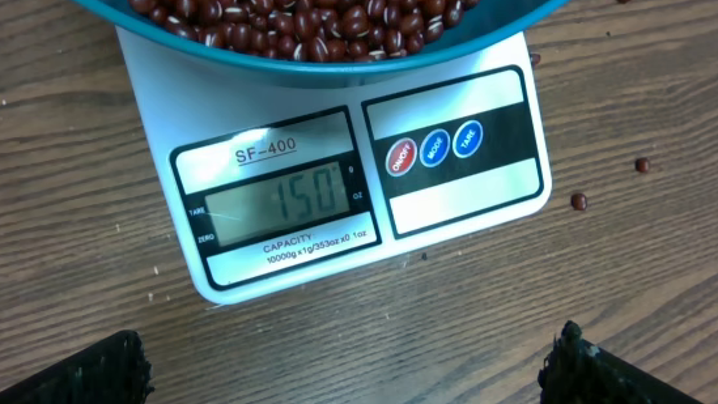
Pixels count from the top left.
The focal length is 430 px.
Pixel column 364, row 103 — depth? From the lens, pixel column 364, row 103 is about 6.4 in away.
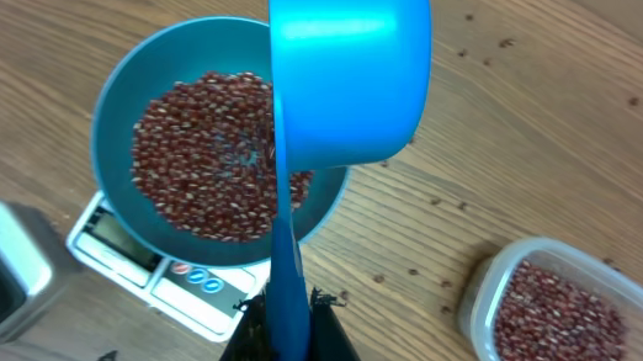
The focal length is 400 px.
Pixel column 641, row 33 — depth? From the lens, pixel column 641, row 33 is about 17.7 in away.
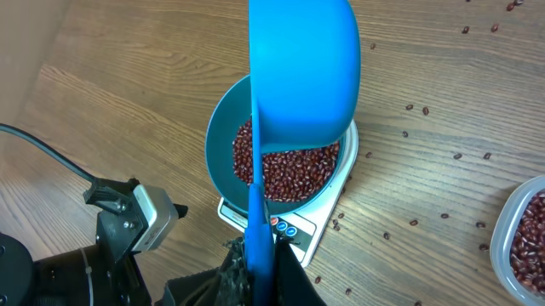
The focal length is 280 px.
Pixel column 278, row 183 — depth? From the lens, pixel column 278, row 183 is about 13.3 in away.
